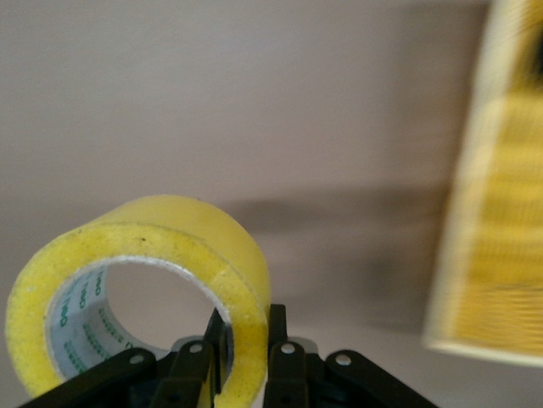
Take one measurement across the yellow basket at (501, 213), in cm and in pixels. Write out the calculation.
True size ≈ 24.4 cm
Edges: (483, 41), (483, 359)
Apparent size = 359 − 41 = 318 px
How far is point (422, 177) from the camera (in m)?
0.28
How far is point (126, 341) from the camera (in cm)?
17.8
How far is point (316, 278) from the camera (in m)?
0.31
